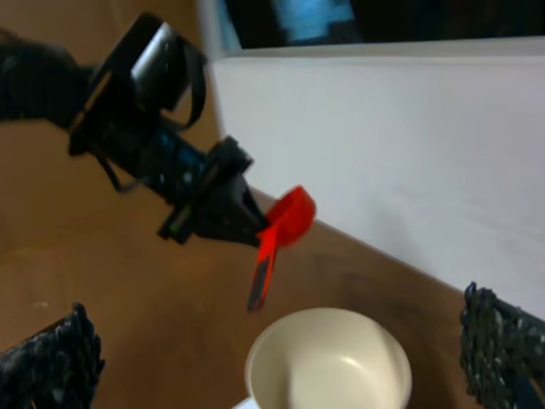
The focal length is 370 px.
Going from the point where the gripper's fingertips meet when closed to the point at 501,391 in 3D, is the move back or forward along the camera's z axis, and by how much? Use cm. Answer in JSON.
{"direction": "back", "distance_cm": 1.9}

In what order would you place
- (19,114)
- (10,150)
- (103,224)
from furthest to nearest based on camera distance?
(103,224)
(10,150)
(19,114)

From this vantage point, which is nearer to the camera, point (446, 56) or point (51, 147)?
point (446, 56)

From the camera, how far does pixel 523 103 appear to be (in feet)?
1.418

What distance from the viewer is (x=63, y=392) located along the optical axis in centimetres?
8.7

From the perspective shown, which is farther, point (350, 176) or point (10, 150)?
point (10, 150)

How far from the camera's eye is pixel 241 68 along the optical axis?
0.906 meters

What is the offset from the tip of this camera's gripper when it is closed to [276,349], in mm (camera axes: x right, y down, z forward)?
(6, 137, 342)

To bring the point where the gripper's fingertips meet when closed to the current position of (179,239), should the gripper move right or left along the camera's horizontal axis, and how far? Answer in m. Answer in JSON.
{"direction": "left", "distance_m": 0.080}

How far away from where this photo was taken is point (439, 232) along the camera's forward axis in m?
0.595

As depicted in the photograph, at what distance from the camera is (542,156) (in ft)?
1.432

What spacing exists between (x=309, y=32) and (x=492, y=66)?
38.5 cm

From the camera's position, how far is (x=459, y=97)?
0.491 m

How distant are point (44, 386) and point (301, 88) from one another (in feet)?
2.394

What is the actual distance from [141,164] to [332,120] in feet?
1.569

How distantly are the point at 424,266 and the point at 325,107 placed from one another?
344 millimetres

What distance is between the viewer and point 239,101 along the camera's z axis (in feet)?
3.162

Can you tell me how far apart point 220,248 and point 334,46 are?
18.57 inches

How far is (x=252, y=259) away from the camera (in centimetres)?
75.7

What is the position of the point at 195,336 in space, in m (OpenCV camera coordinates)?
(-0.122, 0.211, 0.587)

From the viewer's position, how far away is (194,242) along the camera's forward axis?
0.847m

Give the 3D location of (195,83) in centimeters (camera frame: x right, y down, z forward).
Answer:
(-6.4, -10.1, 30.6)

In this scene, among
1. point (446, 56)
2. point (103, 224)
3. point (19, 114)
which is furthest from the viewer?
point (103, 224)

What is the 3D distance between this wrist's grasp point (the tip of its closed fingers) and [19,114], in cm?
26.1

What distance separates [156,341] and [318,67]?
55.7 centimetres

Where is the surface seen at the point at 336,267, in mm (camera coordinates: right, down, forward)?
(120, 118, 695)

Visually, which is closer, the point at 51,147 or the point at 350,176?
the point at 350,176
